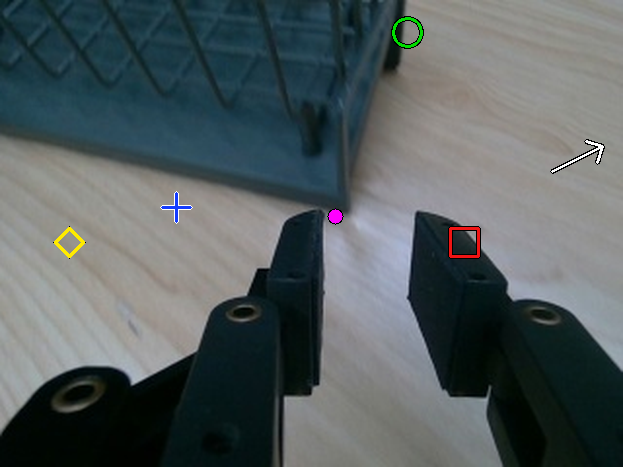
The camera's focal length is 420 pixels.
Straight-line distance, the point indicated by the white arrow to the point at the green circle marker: twelve centimetres.
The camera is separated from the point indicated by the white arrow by eighteen centimetres.
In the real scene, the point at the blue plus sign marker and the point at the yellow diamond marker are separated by five centimetres, point to point.
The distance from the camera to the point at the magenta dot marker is eighteen centimetres.
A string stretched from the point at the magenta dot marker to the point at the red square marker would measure ten centimetres.
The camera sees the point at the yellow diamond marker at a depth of twenty centimetres.
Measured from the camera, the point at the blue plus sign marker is twenty centimetres away.
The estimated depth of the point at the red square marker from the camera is nine centimetres.
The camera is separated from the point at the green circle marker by twenty-three centimetres.
